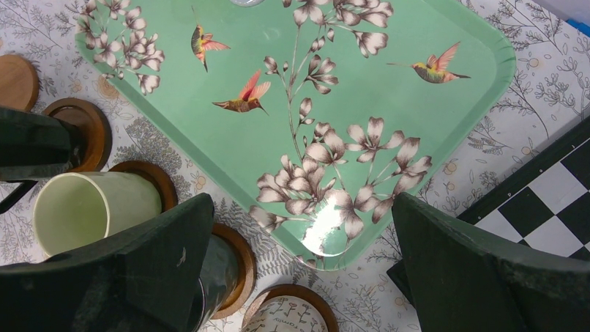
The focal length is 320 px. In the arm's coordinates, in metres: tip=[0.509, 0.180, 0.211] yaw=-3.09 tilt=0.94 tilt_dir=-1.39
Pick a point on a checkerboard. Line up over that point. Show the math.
Checkerboard: at (546, 210)
Spot straight below the gripper: (337, 186)
Gap right in the image ≈ 0.197 m
Gap up in the image ≈ -0.022 m
Image right, in the arm's axes = (cos(yaw), sin(yaw)) = (cos(-3.09), sin(-3.09)) = (-0.999, -0.052)
Image up, in the arm's axes = (-sin(yaw), cos(yaw)) = (0.052, -0.999)
Move = gap right × image right + gap up × image up = 0.197 × (-0.999, -0.052) + (-0.022) × (0.052, -0.999) = (-0.198, 0.012) m
Target = tip + move = (0.509, 0.180) + (-0.198, 0.012) = (0.311, 0.192) m
Length of the move = √((-0.198)² + 0.012²) = 0.198 m
Lined up to begin with (within 0.02 m)? 0.198 ≥ 0.02, so no
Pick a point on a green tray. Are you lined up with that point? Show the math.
Green tray: at (362, 117)
Spot straight below the gripper: (337, 186)
Gap right in the image ≈ 0.028 m
Gap up in the image ≈ 0.075 m
Image right, in the arm's axes = (cos(yaw), sin(yaw)) = (cos(-3.09), sin(-3.09)) = (-0.999, -0.052)
Image up, in the arm's axes = (-sin(yaw), cos(yaw)) = (0.052, -0.999)
Move = gap right × image right + gap up × image up = 0.028 × (-0.999, -0.052) + 0.075 × (0.052, -0.999) = (-0.024, -0.076) m
Target = tip + move = (0.509, 0.180) + (-0.024, -0.076) = (0.485, 0.104) m
Length of the move = √((-0.024)² + (-0.076)²) = 0.080 m
Lined up (within 0.02 m)? 0.080 ≥ 0.02, so no
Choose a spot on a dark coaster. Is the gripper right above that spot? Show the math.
Dark coaster: at (282, 289)
Spot straight below the gripper: (337, 186)
Gap right in the image ≈ -0.061 m
Gap up in the image ≈ -0.114 m
Image right, in the arm's axes = (cos(yaw), sin(yaw)) = (cos(-3.09), sin(-3.09)) = (-0.999, -0.052)
Image up, in the arm's axes = (-sin(yaw), cos(yaw)) = (0.052, -0.999)
Move = gap right × image right + gap up × image up = -0.061 × (-0.999, -0.052) + (-0.114) × (0.052, -0.999) = (0.055, 0.117) m
Target = tip + move = (0.509, 0.180) + (0.055, 0.117) = (0.564, 0.297) m
Length of the move = √(0.055² + 0.117²) = 0.129 m
Lined up (within 0.02 m)? 0.129 ≥ 0.02, so no
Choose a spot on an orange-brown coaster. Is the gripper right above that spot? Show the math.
Orange-brown coaster: at (149, 171)
Spot straight below the gripper: (337, 186)
Gap right in the image ≈ -0.227 m
Gap up in the image ≈ 0.018 m
Image right, in the arm's axes = (cos(yaw), sin(yaw)) = (cos(-3.09), sin(-3.09)) = (-0.999, -0.052)
Image up, in the arm's axes = (-sin(yaw), cos(yaw)) = (0.052, -0.999)
Move = gap right × image right + gap up × image up = -0.227 × (-0.999, -0.052) + 0.018 × (0.052, -0.999) = (0.228, -0.006) m
Target = tip + move = (0.509, 0.180) + (0.228, -0.006) = (0.737, 0.174) m
Length of the move = √(0.228² + (-0.006)²) = 0.228 m
Lined up (within 0.02 m)? 0.228 ≥ 0.02, so no
